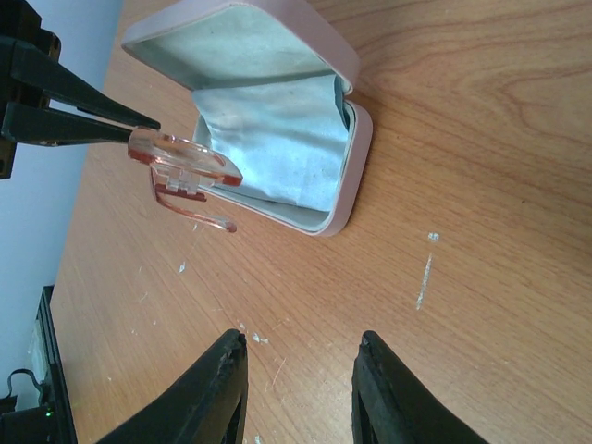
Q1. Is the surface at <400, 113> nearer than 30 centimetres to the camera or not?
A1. yes

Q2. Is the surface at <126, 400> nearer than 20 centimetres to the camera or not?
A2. no

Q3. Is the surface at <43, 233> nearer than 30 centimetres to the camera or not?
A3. no

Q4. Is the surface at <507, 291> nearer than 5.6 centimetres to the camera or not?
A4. no

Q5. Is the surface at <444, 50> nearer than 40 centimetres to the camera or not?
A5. yes

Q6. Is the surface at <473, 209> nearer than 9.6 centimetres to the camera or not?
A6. no

